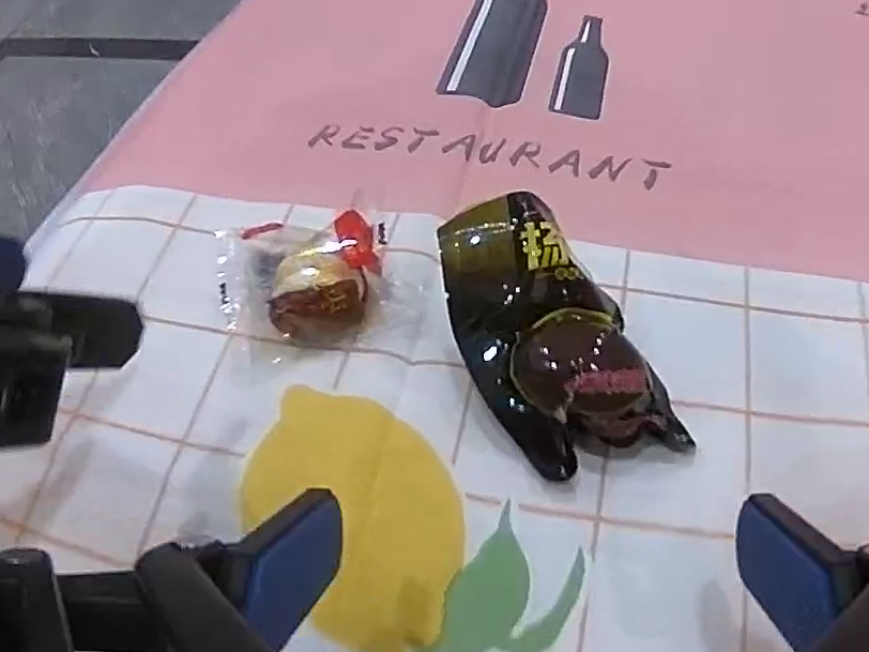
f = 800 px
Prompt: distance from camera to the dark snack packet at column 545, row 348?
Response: 0.246 m.

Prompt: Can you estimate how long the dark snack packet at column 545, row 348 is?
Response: 0.084 m.

